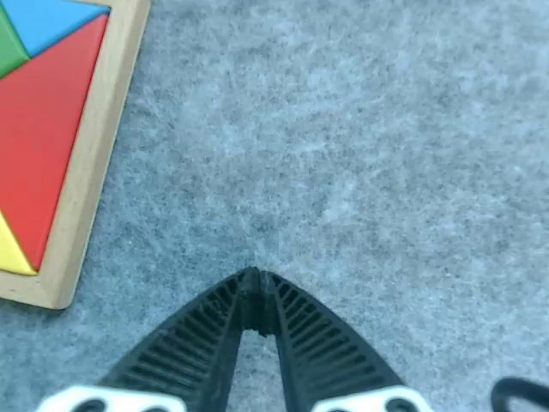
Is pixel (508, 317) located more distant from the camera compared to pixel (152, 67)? no
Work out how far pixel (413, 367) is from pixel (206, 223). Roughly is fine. 8 cm
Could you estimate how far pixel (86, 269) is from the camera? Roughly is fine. 14 cm
